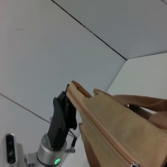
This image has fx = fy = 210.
What's the range from the camera to the spot at pixel [0, 54]? 29.9 inches
What's the range from the camera to the spot at pixel [157, 18]? 23.0 inches
What's the range from the camera to the spot at pixel [112, 69]? 35.6 inches
What's the range from the camera to the spot at pixel [41, 79]? 31.9 inches
What's the range from the camera to the spot at pixel [20, 56]? 30.8 inches
What's the range from the camera to the spot at pixel [35, 33]? 31.3 inches
